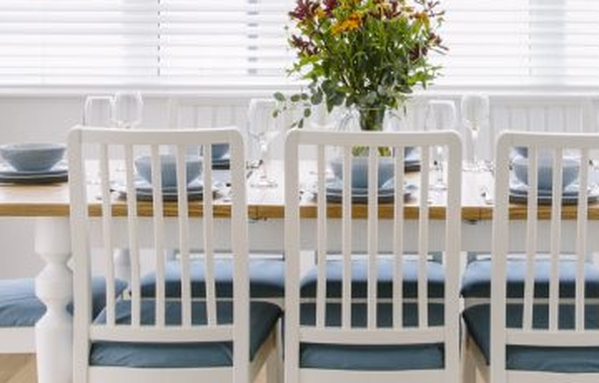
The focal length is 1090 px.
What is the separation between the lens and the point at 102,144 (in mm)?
2385

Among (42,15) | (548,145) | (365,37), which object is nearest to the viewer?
(548,145)

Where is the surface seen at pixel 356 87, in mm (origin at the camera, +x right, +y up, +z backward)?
(156, 283, -2936)

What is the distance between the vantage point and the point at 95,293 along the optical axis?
2.96m

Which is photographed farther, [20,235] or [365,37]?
[20,235]

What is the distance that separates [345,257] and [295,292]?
14 cm

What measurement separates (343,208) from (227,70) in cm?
214

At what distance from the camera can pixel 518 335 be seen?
2448 mm

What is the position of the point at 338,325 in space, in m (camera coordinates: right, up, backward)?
(0.10, -0.32, -2.67)

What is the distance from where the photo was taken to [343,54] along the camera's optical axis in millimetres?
2902

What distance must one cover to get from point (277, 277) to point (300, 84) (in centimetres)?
151

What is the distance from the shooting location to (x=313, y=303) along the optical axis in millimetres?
2812

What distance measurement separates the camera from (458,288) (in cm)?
243

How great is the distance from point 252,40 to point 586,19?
1386mm

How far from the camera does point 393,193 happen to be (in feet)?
8.58

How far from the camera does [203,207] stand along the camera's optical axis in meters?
2.47

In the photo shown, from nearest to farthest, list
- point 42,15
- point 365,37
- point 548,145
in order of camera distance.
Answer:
point 548,145
point 365,37
point 42,15

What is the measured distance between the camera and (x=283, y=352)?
8.99 feet

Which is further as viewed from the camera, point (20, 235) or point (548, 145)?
point (20, 235)

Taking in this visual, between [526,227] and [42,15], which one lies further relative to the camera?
[42,15]

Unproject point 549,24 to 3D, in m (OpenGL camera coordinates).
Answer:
(1.03, 0.69, -4.40)

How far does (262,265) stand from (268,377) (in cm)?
31

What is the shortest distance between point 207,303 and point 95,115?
0.69 metres
